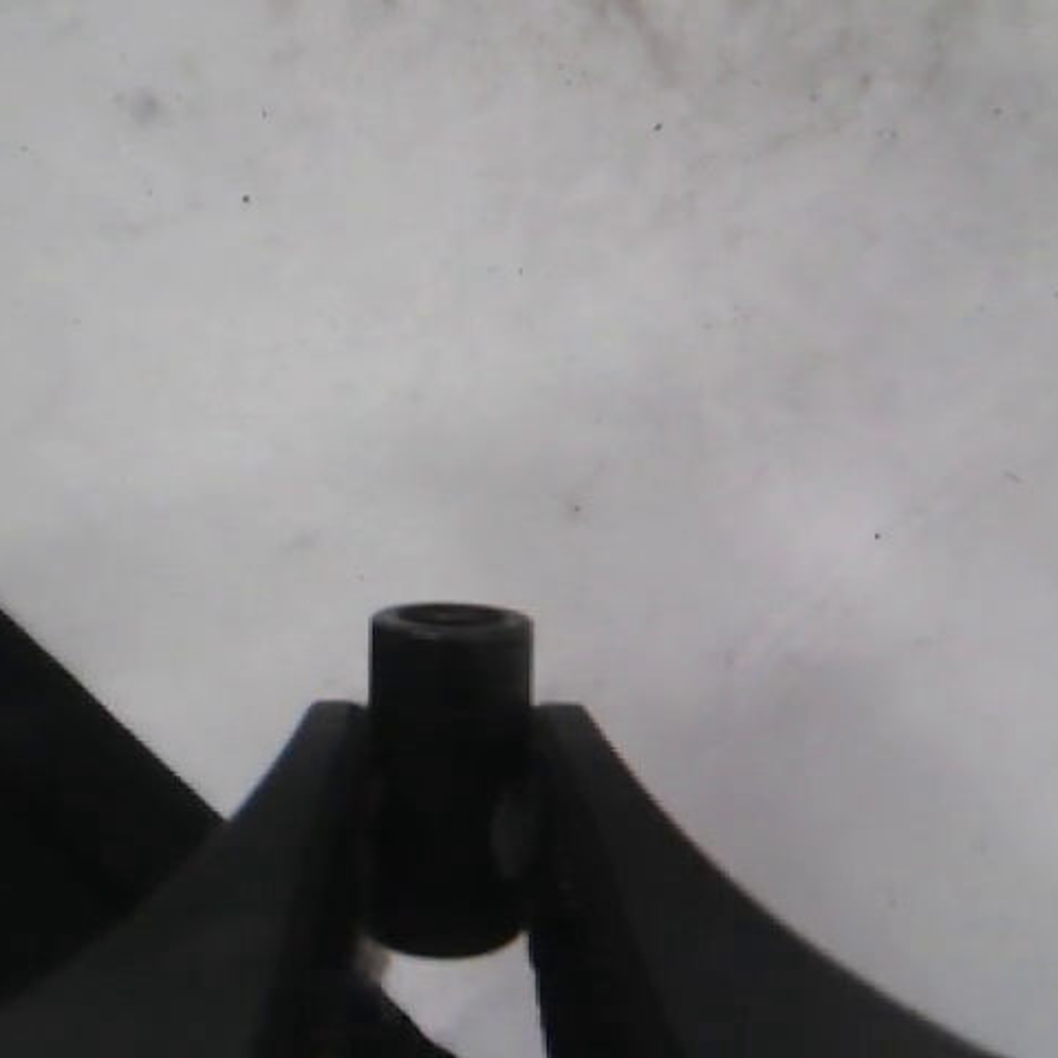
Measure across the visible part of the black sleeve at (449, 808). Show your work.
Real size ≈ 3.5 cm
Endpoints: (448, 957), (452, 605)
Size in the image = √((452 − 448)² + (957 − 605)²) = 352 px
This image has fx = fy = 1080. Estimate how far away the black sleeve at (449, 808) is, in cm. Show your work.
Depth = focal length × real size / size in the image = 1080 × 3.5 / 352 = 10.7 cm
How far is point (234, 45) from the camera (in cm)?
28.0
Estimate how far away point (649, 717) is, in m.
0.300
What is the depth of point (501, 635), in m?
0.111
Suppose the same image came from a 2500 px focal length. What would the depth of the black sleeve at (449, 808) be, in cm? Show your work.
Depth = focal length × real size / size in the image = 2500 × 3.5 / 352 = 24.9 cm
